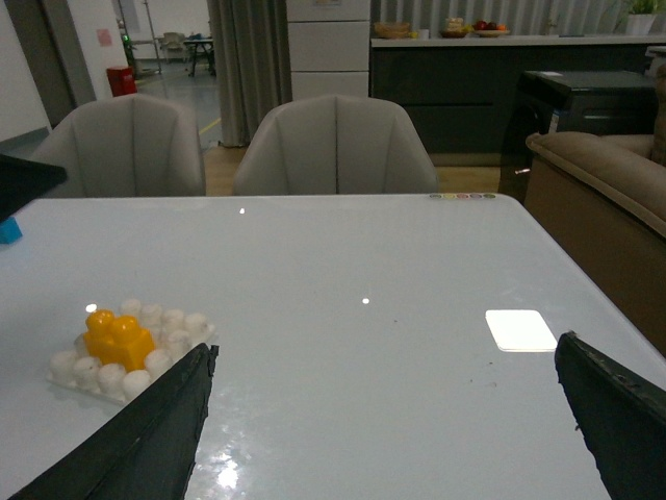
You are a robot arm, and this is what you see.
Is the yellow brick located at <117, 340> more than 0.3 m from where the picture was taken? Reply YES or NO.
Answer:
YES
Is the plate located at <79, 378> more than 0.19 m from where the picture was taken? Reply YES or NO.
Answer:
YES
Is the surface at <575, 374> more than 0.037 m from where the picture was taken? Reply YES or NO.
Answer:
YES
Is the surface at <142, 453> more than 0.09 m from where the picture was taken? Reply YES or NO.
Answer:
NO
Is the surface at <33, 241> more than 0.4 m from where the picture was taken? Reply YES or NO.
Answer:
YES
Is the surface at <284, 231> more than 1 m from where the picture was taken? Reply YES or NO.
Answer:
NO
